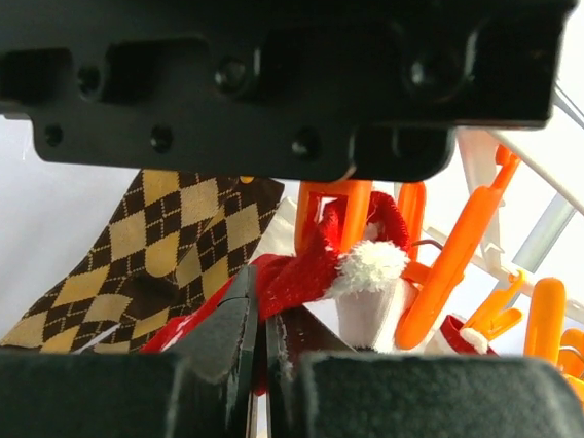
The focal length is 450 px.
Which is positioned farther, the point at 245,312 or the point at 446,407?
the point at 245,312

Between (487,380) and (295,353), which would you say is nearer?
(487,380)

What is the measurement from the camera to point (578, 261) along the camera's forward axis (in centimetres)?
62.8

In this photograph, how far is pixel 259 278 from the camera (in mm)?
126

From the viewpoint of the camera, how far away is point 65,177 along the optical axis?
0.519 m

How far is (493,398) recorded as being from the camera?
0.108 feet

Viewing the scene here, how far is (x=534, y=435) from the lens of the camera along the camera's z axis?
0.031 m

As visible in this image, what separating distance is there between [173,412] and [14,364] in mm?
13

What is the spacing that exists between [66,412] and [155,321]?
40.4 cm

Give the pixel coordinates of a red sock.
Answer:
(291,278)

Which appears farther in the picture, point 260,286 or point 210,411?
point 260,286

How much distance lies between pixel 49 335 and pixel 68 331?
1.6cm

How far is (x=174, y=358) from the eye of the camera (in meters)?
0.034

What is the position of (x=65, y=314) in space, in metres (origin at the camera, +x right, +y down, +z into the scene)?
(-0.206, 0.086, 0.389)

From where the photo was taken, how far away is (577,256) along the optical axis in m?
0.626

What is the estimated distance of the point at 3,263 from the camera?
1.725 ft

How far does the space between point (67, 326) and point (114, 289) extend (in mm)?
53

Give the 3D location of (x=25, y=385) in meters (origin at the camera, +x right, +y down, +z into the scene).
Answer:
(-0.020, 0.012, 0.032)
